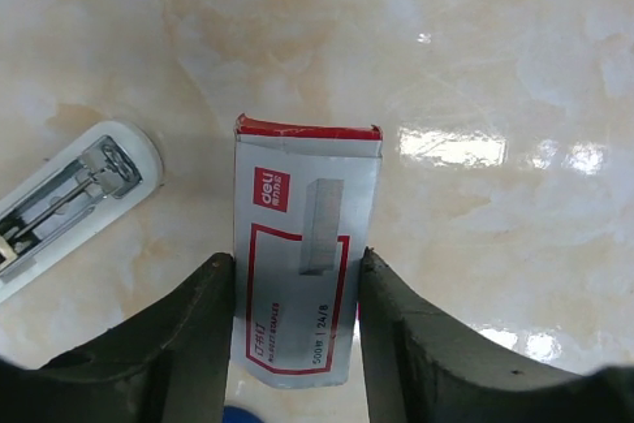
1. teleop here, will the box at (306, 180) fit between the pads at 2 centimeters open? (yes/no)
no
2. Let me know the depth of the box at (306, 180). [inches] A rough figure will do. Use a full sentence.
Relative to the camera, the box at (306, 180) sits at a depth of 5 inches.
